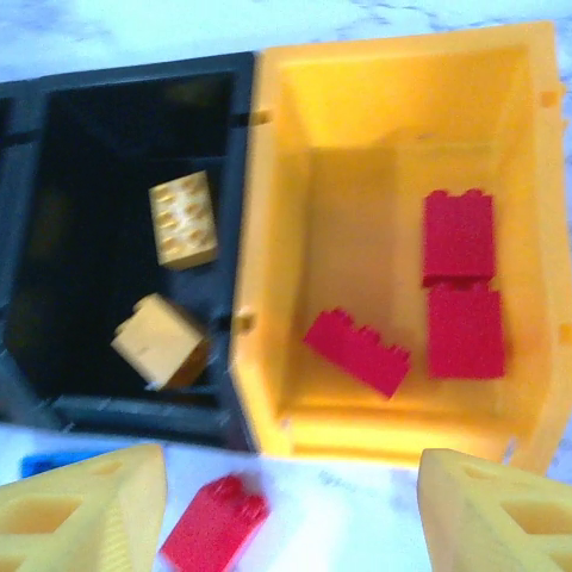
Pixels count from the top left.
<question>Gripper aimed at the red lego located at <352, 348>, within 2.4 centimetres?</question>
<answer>No.</answer>
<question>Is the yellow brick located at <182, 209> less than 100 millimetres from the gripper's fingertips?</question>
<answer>No.</answer>
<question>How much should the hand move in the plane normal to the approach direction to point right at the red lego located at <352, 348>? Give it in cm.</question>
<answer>right 2.7, down 4.4</answer>
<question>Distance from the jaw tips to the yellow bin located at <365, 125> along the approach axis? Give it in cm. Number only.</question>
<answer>19.2</answer>
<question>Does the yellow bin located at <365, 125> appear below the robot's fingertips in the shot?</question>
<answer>No.</answer>
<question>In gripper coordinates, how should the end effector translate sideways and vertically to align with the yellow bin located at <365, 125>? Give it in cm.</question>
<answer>right 3.7, up 4.8</answer>
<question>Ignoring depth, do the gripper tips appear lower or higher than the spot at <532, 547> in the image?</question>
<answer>Higher.</answer>
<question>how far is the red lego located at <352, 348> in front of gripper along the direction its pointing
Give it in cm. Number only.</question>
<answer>11.7</answer>
